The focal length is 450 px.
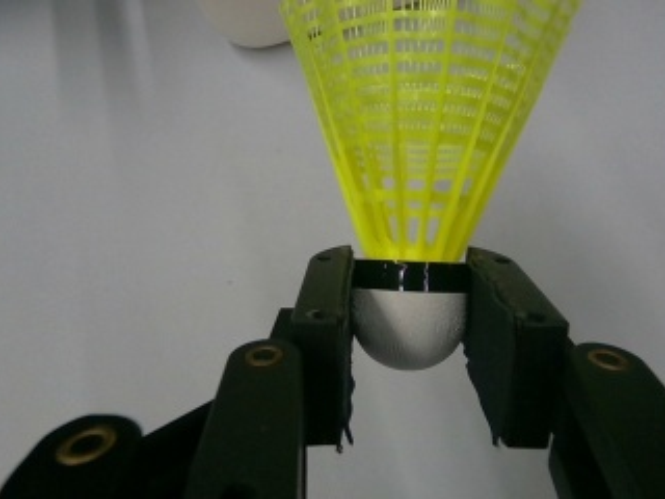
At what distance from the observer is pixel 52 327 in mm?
218

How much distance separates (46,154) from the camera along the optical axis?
0.26m

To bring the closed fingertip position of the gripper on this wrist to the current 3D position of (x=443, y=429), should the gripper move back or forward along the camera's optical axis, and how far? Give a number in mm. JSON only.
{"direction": "forward", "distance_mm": 62}

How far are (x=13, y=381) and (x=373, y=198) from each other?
0.21m

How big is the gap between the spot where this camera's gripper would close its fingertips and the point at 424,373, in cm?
8.7

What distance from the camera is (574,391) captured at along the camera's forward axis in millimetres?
61

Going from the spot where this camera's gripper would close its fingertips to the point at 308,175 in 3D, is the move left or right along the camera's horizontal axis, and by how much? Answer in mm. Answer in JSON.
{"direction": "left", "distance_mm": 28}

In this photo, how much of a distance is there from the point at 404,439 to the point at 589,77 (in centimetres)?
20.3

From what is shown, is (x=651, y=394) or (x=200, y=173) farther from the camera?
(x=200, y=173)

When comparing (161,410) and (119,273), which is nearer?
(161,410)

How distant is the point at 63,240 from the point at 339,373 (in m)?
0.21

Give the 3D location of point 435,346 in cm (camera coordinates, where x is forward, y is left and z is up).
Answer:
(8.2, -1.9, -1.8)

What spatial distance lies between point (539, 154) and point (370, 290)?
0.557 feet

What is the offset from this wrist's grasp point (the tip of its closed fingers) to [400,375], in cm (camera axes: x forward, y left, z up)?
(7.2, -1.1, -4.5)

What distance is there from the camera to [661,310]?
177 mm

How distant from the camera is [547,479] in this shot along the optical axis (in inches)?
6.31

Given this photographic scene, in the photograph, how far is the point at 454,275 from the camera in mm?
83

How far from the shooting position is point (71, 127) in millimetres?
265

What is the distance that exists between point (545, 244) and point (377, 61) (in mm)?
159

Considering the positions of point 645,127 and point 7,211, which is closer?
point 645,127

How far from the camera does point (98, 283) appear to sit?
0.731 ft

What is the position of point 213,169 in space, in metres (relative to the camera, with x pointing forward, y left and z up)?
(0.239, 0.061, 0.042)

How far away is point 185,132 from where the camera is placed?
0.25 meters

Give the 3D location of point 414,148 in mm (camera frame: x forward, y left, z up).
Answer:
(70, -13, 16)

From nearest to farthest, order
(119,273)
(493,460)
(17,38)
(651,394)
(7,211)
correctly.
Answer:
(651,394) → (493,460) → (119,273) → (7,211) → (17,38)

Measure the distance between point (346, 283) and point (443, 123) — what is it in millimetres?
33

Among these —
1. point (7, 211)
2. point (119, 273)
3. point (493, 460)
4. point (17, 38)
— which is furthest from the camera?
point (17, 38)
